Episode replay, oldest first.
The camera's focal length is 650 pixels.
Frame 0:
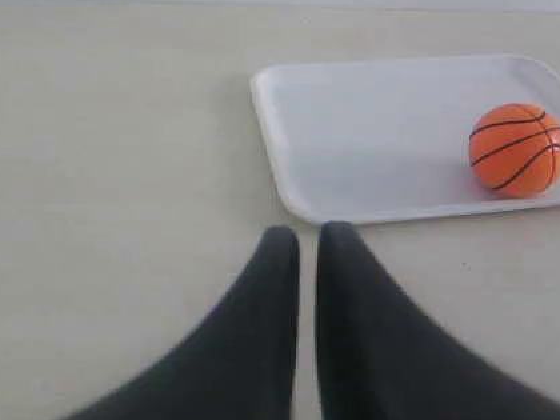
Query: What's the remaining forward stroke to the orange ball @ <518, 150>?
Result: 0.27 metres
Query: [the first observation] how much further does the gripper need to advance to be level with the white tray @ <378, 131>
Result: 0.35 metres
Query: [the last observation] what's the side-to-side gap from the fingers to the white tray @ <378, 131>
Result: right by 0.05 metres
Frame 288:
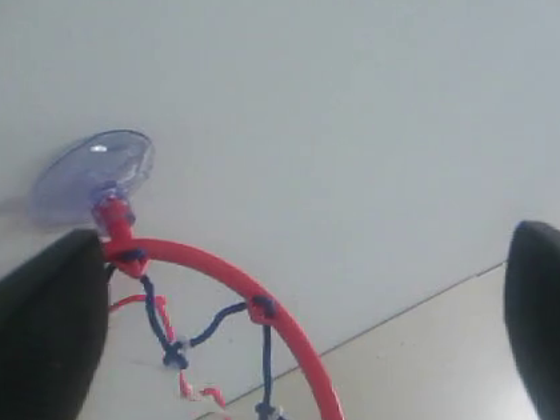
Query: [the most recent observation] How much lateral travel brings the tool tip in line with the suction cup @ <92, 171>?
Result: left by 0.06 metres
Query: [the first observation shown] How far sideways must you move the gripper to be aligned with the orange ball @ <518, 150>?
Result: right by 0.13 metres
